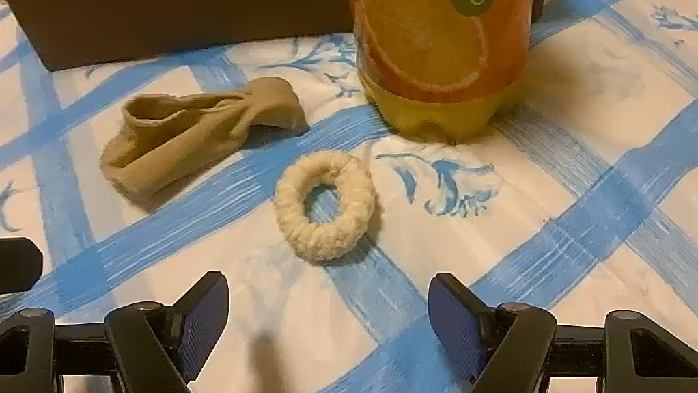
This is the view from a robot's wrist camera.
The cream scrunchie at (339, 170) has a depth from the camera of 21.9 cm.
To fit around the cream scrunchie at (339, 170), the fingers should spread 4.3 cm.
